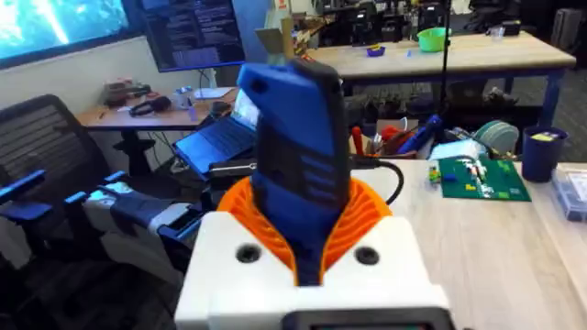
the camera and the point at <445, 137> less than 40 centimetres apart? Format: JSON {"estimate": false}
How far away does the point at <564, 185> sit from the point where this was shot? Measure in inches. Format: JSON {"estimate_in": 25.3}
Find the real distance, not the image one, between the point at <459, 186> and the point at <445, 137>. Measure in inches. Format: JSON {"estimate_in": 15.0}
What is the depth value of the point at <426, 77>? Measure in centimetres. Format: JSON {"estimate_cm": 198.4}
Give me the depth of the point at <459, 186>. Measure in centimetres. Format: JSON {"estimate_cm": 72.3}
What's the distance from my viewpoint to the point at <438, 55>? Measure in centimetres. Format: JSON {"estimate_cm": 218.8}
